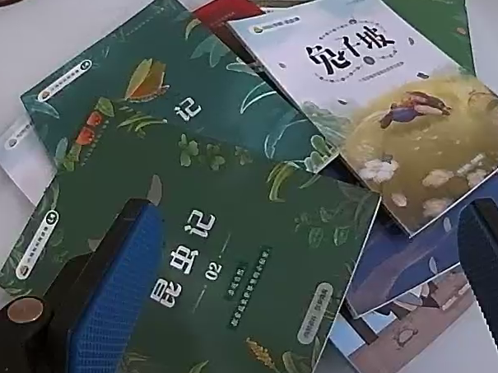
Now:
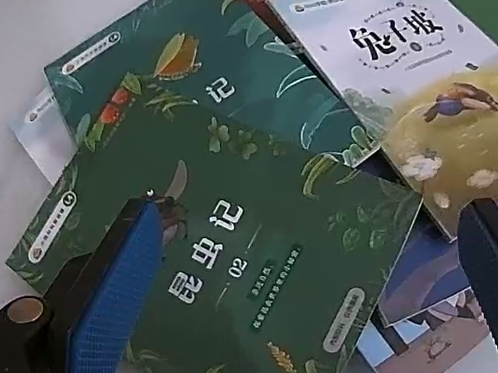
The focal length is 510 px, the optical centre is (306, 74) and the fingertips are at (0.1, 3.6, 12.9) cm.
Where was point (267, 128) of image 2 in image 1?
[233, 141]
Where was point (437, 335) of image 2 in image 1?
[404, 324]
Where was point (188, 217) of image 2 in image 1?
[165, 227]
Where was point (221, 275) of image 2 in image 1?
[198, 279]
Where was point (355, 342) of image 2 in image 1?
[327, 333]
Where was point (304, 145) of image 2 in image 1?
[268, 155]
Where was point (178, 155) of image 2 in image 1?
[152, 170]
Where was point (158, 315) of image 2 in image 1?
[145, 318]
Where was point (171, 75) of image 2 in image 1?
[141, 97]
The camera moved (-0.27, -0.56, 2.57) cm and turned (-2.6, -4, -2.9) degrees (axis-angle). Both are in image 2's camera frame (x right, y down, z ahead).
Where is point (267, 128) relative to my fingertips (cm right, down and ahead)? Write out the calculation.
Same point in image 1: (233, 141)
Lens distortion: too large to triangulate
Depth by eye ≈ 31.7 cm
Right of the camera = (x - centre x) · depth / focal length = (267 - 306) · 31.7 / 510 = -2.4 cm
Down from the camera = (y - centre y) · depth / focal length = (128 - 74) · 31.7 / 510 = 3.4 cm
Offset = (right, down, depth) - fingertips = (-2.4, 3.4, 31.7) - (0.1, 3.6, 12.9) = (-2.5, -0.2, 18.8) cm
Would the fingertips close on that exact spot? no
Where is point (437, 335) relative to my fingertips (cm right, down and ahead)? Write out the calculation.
Same point in image 1: (404, 324)
Lens distortion: too large to triangulate
Depth by eye ≈ 25.2 cm
Right of the camera ≈ 7.4 cm
Down from the camera ≈ 14.6 cm
Offset = (right, down, depth) - fingertips = (7.4, 14.6, 25.2) - (0.1, 3.6, 12.9) = (7.3, 11.0, 12.3) cm
Would the fingertips close on that exact spot? no
